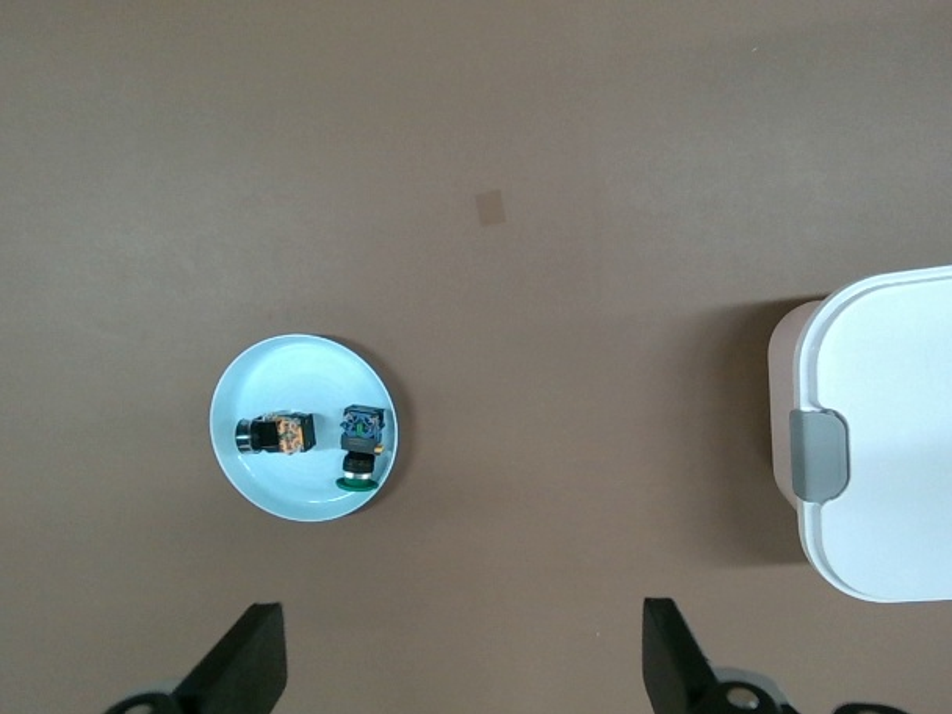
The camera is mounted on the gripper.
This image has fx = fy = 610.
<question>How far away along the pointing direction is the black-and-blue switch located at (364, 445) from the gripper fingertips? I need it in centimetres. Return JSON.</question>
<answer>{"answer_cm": 40.1}</answer>
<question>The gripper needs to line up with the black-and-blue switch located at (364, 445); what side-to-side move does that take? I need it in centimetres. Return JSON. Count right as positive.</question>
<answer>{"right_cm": -12.3}</answer>
